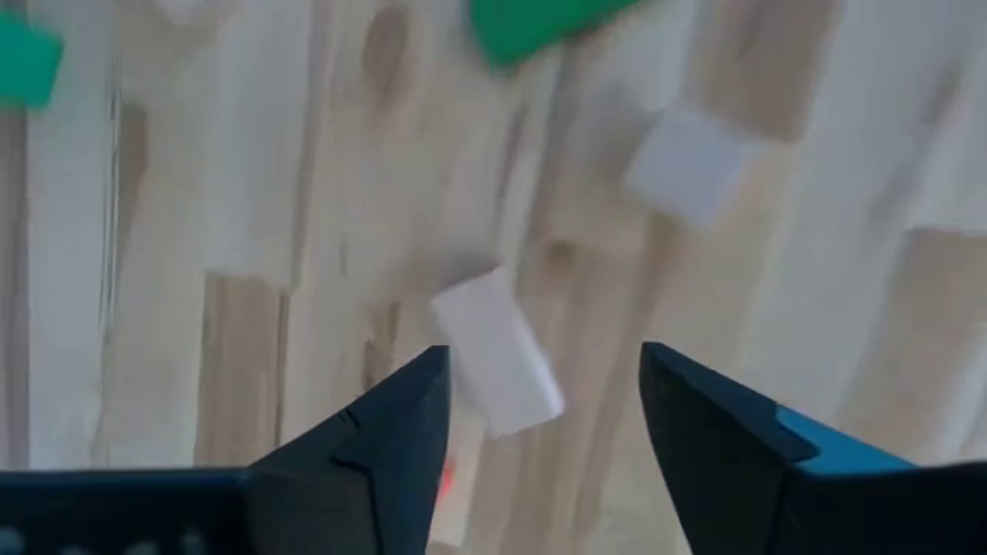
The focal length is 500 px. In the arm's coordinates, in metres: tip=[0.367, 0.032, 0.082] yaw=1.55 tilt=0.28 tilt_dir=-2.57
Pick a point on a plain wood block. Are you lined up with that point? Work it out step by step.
Plain wood block: at (497, 370)
Spot straight below the gripper: (566, 297)
Gap right in the picture ≈ -0.025 m
Gap up in the picture ≈ -0.028 m
Picture right, in the arm's axes = (cos(yaw), sin(yaw)) = (cos(1.55), sin(1.55)) = (0.021, 1.000)
Picture up, in the arm's axes = (-sin(yaw), cos(yaw)) = (-1.000, 0.021)
Move = gap right × picture right + gap up × picture up = -0.025 × (0.021, 1.000) + (-0.028) × (-1.000, 0.021) = (0.027, -0.026) m
Goal = tip + move = (0.367, 0.032) + (0.027, -0.026) = (0.394, 0.006) m
Length of the move = √(0.027² + (-0.026)²) = 0.037 m
Lined up (within 0.02 m)? 0.037 ≥ 0.02, so no
